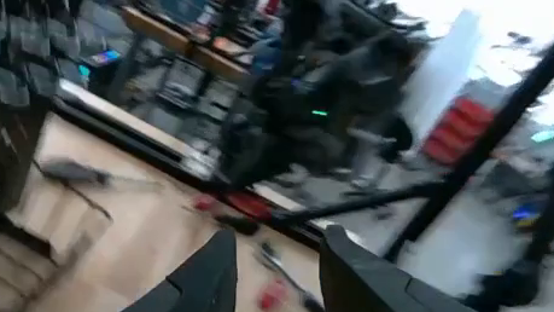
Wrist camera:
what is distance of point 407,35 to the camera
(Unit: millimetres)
Approximately 436 millimetres.
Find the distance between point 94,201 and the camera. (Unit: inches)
Approximately 20.7 inches.
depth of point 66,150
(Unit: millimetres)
Approximately 596 millimetres.
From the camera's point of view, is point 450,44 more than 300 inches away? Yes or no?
No.
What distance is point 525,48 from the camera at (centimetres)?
Approximately 412.2 centimetres.
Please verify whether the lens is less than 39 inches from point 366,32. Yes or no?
Yes.
